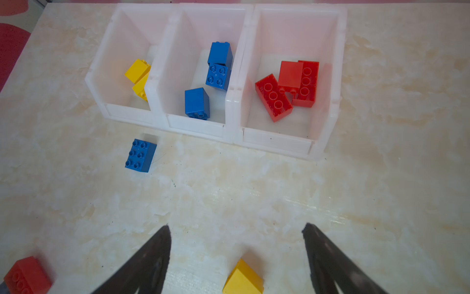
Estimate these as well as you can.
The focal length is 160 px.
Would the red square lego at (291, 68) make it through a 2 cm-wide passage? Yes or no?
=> no
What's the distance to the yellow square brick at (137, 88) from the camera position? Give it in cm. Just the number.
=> 29.2
